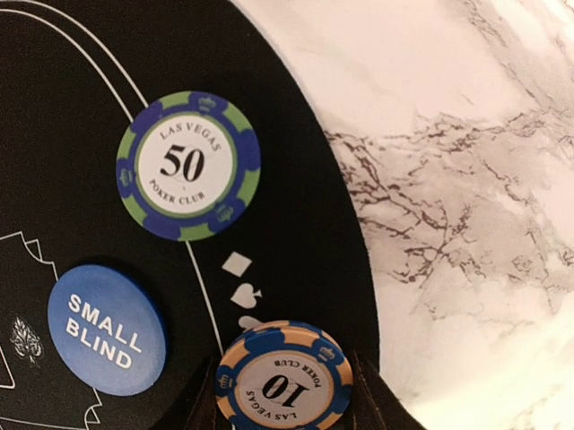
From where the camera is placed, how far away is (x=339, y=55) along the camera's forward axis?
0.321 ft

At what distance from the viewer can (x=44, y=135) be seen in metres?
0.090

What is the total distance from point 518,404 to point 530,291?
63mm

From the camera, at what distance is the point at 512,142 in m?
0.101

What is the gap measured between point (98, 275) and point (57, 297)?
2.1 cm

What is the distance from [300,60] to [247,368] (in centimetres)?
9.8

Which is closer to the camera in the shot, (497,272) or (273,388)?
(273,388)

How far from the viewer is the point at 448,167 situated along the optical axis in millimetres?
100

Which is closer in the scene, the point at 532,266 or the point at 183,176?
the point at 183,176

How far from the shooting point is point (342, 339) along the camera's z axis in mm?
95

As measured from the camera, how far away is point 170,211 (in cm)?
7.6

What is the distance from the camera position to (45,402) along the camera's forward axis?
9.0 centimetres

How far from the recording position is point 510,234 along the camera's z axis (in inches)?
3.99

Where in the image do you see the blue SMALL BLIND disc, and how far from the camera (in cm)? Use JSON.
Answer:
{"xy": [106, 331], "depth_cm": 8.8}

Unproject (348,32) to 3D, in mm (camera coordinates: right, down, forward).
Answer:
(25, -66, 98)

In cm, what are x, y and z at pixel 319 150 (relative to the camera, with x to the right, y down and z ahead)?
(1.3, -1.9, 9.5)

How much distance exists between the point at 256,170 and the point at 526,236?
0.115 metres
